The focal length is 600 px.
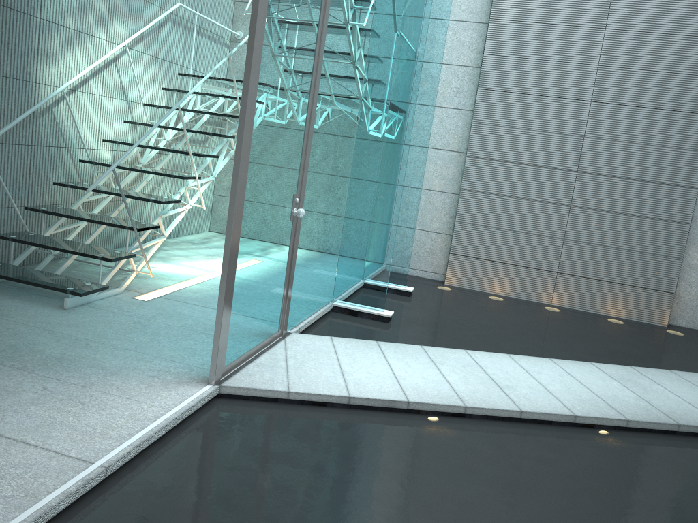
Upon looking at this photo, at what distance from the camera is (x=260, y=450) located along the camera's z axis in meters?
2.21

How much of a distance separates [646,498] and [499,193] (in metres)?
3.62

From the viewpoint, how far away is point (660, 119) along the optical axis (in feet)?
17.0

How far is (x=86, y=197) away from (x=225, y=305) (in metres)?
2.22

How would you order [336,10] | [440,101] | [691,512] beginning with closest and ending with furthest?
[691,512], [336,10], [440,101]

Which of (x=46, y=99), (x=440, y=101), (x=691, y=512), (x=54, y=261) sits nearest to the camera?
(x=691, y=512)

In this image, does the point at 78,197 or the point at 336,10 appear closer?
the point at 336,10

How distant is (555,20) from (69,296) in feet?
14.8

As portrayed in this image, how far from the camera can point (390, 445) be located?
7.86 ft

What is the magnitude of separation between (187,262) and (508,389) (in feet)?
9.40

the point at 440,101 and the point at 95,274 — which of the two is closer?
the point at 95,274

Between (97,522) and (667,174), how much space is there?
513 centimetres

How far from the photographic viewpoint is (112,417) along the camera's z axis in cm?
218

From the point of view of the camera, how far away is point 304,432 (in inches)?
94.7

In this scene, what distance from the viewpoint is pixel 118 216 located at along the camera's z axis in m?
4.98

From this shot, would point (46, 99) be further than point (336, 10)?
Yes

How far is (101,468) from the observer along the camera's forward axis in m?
1.85

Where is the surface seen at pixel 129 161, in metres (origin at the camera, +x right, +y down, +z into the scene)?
(-1.81, -0.66, 5.00)

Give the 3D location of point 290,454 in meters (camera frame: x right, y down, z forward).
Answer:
(-0.21, 0.79, 2.21)

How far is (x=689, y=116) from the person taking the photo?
202 inches

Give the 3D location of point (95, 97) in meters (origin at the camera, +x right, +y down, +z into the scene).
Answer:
(-1.87, -1.06, 4.46)

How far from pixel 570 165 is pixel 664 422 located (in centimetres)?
299

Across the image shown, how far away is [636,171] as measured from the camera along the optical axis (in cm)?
527
